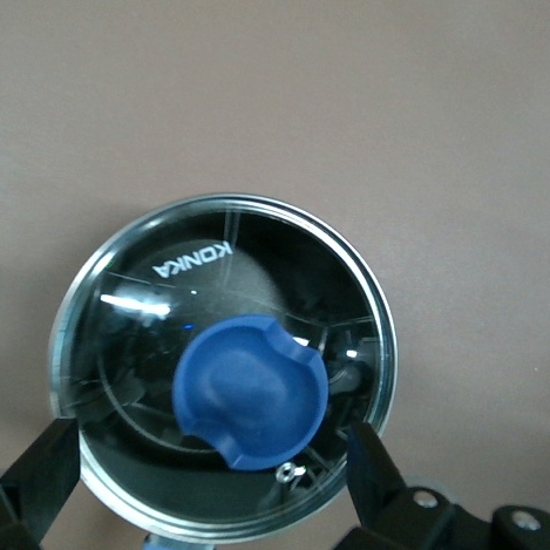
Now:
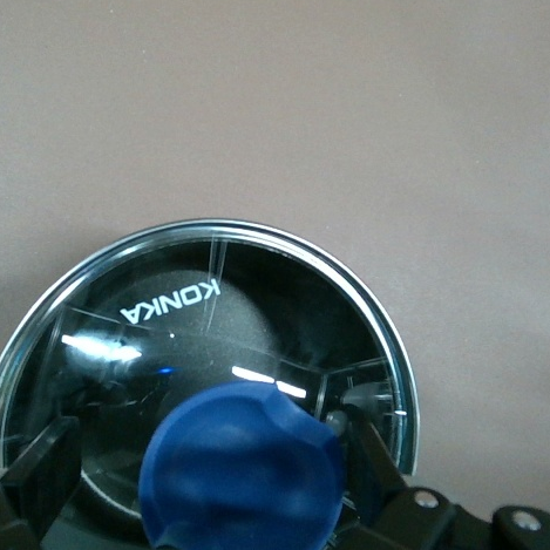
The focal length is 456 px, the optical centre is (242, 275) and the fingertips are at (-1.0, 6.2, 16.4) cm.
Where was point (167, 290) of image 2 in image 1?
[188, 251]
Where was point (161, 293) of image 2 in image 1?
[184, 254]
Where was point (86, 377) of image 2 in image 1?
[125, 326]
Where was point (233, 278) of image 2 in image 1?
[245, 245]
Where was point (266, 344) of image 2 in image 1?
[275, 300]
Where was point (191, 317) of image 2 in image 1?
[210, 276]
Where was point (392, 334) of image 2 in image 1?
[373, 288]
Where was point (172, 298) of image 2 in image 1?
[194, 257]
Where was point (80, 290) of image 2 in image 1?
[117, 257]
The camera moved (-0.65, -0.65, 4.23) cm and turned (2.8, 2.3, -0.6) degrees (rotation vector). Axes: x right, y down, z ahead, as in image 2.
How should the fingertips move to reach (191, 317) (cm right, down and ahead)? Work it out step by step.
In image 1: (210, 276)
Lens distortion: small
Without the rotation = (210, 276) rotated by (-2.8, -2.3, 0.6) degrees = (191, 298)
Disparity in y = 298 − 317 = -19 px
Pixels from centre = 298 − 275 = 23 px
Depth = (focal length × move down − pixels from centre × move ahead) ÷ disparity = (456 × (-0.65) − 23 × 4.23) ÷ (-19) = (-296.4 − 97.29) ÷ (-19) = -393.69 ÷ (-19) = 20.7 cm
Right of the camera = (x − centre x) × depth ÷ focal length = (191 − 242) × 20.7 ÷ 456 = -2.3 cm
Down from the camera = (y − centre y) × depth ÷ focal length = (317 − 275) × 20.7 ÷ 456 = 1.9 cm
From the fingertips = (right, down, depth) − fingertips = (-2.3, 1.9, 20.7) − (-1.0, 6.2, 16.4) = (-1.3, -4.3, 4.3) cm
Between the fingers? no
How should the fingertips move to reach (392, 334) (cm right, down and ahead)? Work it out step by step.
In image 1: (373, 288)
Lens distortion: small
Without the rotation = (373, 288) rotated by (-2.8, -2.3, 0.6) degrees = (353, 311)
Disparity in x = 353 − 392 = -39 px
Pixels from centre = 353 − 242 = 111 px
Depth = (focal length × move right − pixels from centre × move ahead) ÷ disparity = (456 × (-0.65) − 111 × 4.23) ÷ (-39) = (-296.4 − 469.53) ÷ (-39) = -765.93 ÷ (-39) = 19.6 cm
Right of the camera = (x − centre x) × depth ÷ focal length = (392 − 242) × 19.6 ÷ 456 = 6.4 cm
Down from the camera = (y − centre y) × depth ÷ focal length = (334 − 275) × 19.6 ÷ 456 = 2.5 cm
From the fingertips = (right, down, depth) − fingertips = (6.4, 2.5, 19.6) − (-1.0, 6.2, 16.4) = (7.4, -3.7, 3.2) cm
Between the fingers? no
